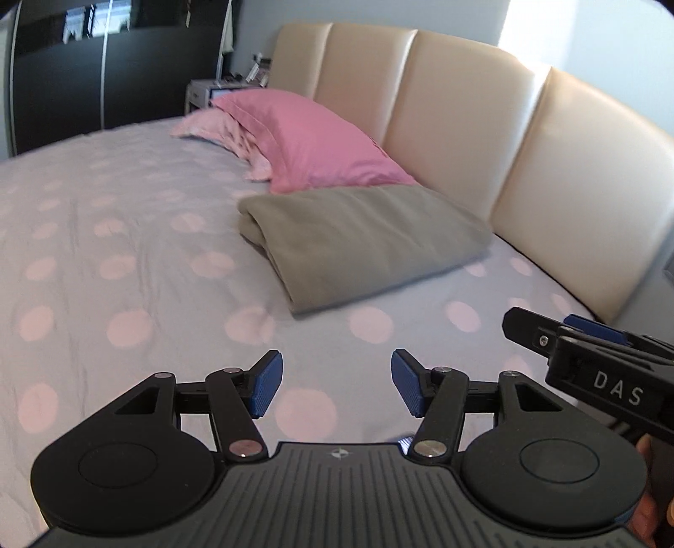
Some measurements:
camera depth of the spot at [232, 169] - 802 millimetres
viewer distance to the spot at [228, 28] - 1640 millimetres
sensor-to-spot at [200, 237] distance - 533 millimetres
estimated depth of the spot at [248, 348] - 375 millimetres
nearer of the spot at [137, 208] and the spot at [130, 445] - The spot at [130, 445]
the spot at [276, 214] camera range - 519 millimetres
